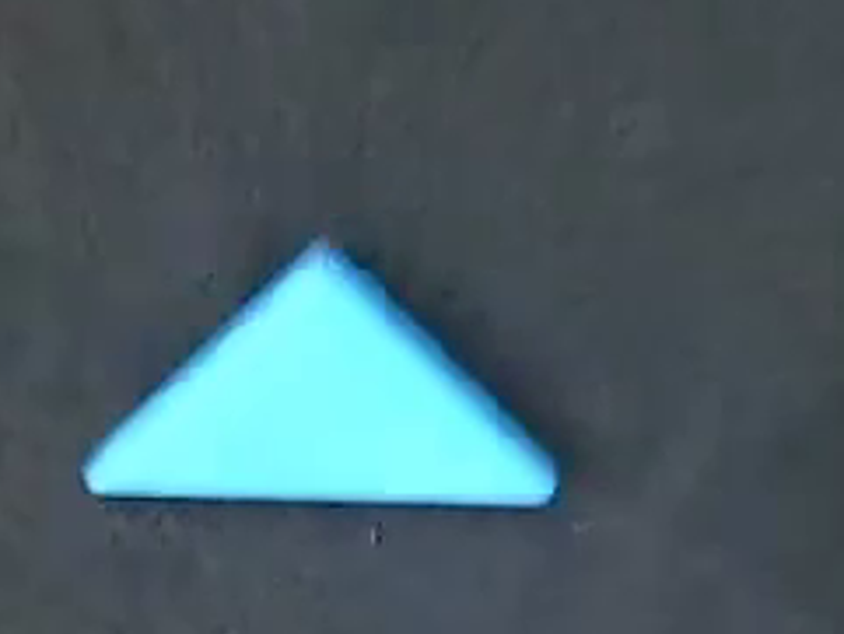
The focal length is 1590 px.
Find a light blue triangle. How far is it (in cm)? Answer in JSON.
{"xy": [327, 394], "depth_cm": 16.3}
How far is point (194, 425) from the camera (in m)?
0.164
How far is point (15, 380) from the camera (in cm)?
16.9
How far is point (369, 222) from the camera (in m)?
0.166
